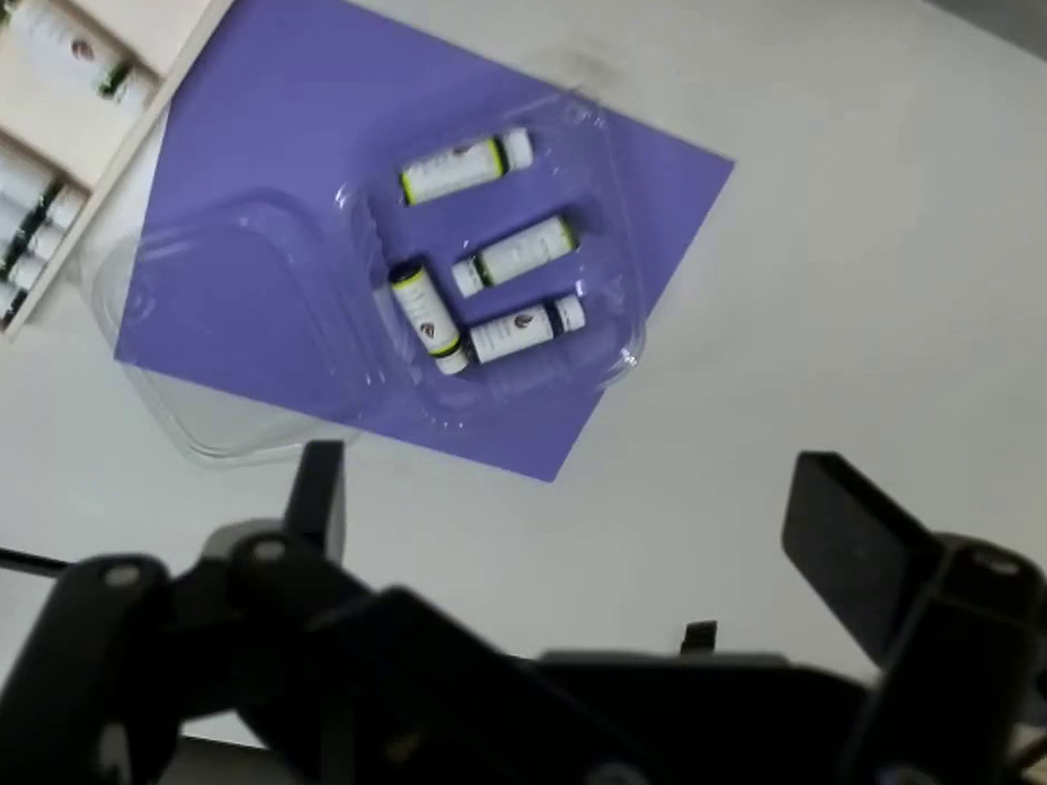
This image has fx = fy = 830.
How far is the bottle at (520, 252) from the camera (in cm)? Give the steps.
Physical size ≈ 7.7 cm
Endpoints: (454, 282), (570, 230)
Apparent size = √((570 - 454)² + (282 - 230)²) = 127 px
Distance = focal length · physical size / apparent size = 830 · 7.7 / 127 = 50.3 cm
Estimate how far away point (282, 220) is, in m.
0.51
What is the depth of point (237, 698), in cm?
11.7
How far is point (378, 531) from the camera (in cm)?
64.2
